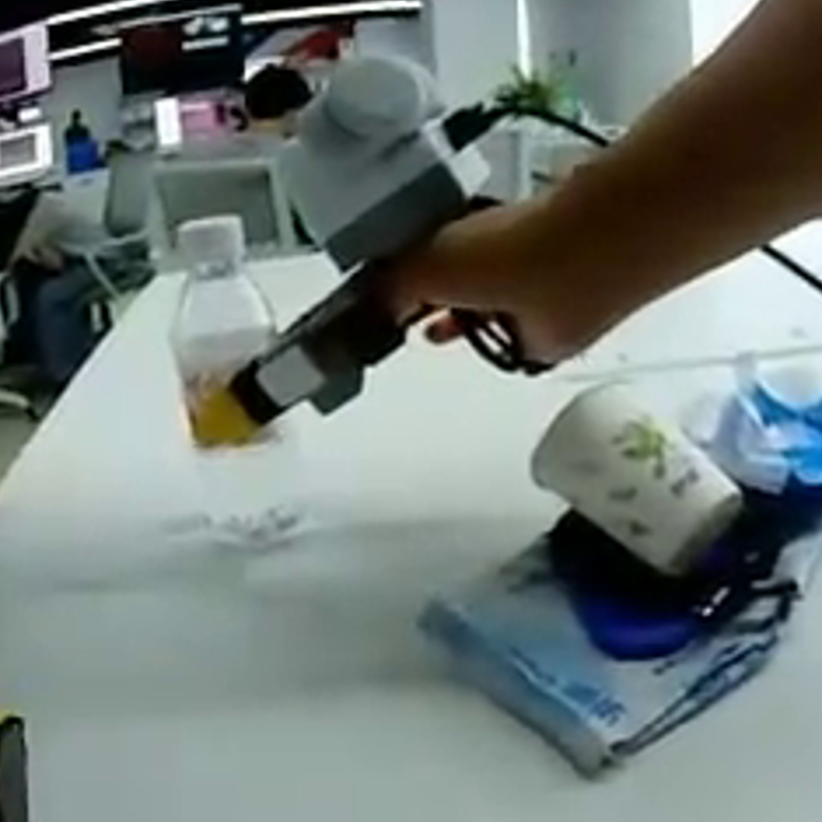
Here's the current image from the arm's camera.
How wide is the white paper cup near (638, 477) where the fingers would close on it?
5.7 cm
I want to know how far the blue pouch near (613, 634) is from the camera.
30.4 cm
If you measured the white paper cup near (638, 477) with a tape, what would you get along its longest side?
9.3 cm
